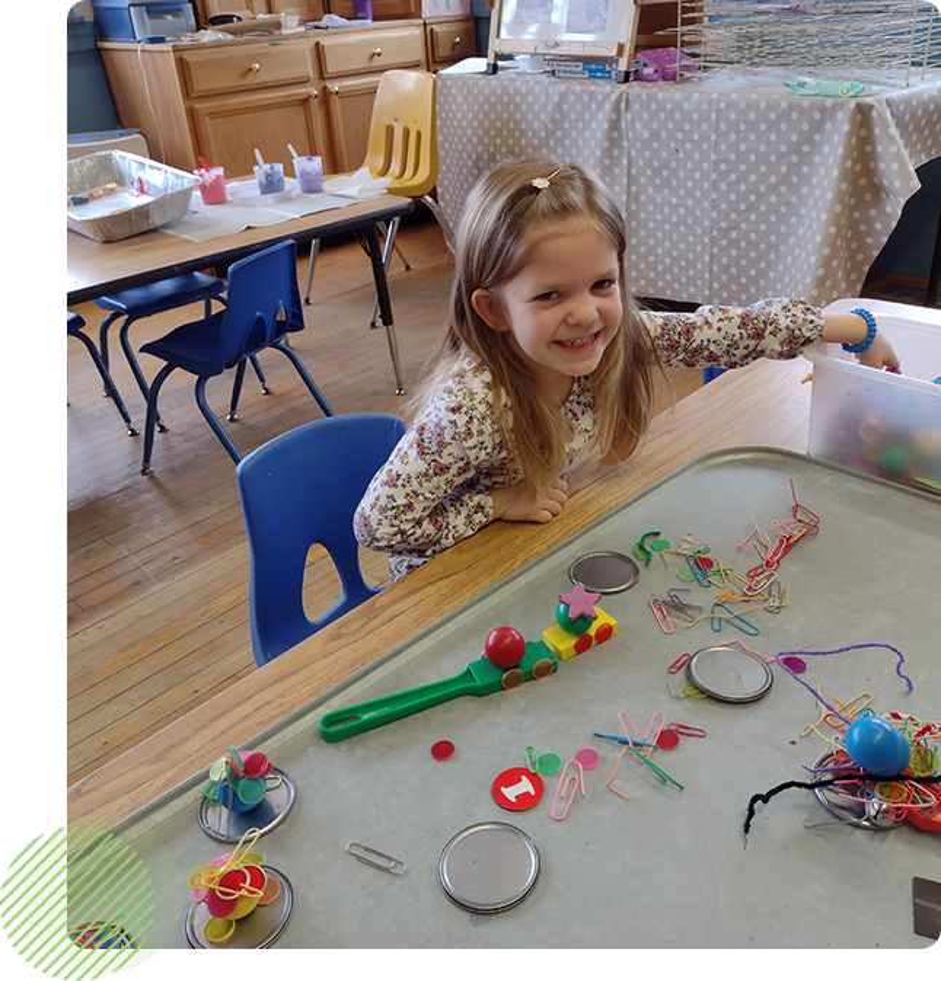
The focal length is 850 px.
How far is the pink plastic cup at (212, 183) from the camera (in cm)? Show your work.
Edge pixels: (210, 167), (216, 205)
Actual size ≈ 11.3 cm
Size in pixels = √((216 - 210)² + (205 - 167)²) = 38 px
Distance from the camera = focal length × actual size / size in pixels = 850 × 11.3 / 38 = 252.8 cm
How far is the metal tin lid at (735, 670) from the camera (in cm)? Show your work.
Edge pixels: (686, 674), (773, 674)
Actual size ≈ 7.3 cm
Size in pixels = 773 - 686 = 87 px
Distance from the camera = focal length × actual size / size in pixels = 850 × 7.3 / 87 = 71.3 cm
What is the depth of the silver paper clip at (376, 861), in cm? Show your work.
Edge pixels: (346, 846), (405, 872)
Actual size ≈ 4.5 cm
Size in pixels = √((405 - 346)² + (872 - 846)²) = 64 px
Distance from the camera = focal length × actual size / size in pixels = 850 × 4.5 / 64 = 59.8 cm
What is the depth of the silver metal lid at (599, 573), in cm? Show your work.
Edge pixels: (568, 573), (639, 573)
Actual size ≈ 7.1 cm
Size in pixels = 639 - 568 = 71 px
Distance from the camera = focal length × actual size / size in pixels = 850 × 7.1 / 71 = 85.0 cm
